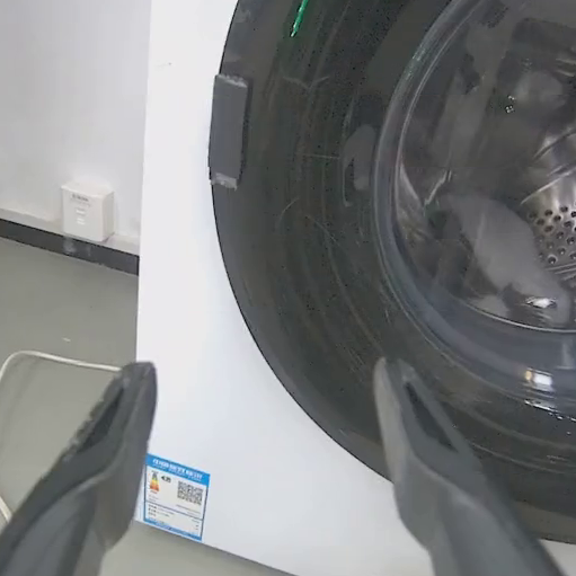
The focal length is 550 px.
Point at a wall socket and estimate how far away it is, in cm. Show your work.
Position in the image: (88, 200)
Opposite edges: (87, 184), (87, 240)
Span in pixels = 240 - 184 = 56 px
Real span: about 11.0 cm
Depth = focal length * real span / span in pixels = 550 * 11.0 / 56 = 108.0 cm
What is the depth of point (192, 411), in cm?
49.5
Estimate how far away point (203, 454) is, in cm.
52.2
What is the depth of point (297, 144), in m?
0.329
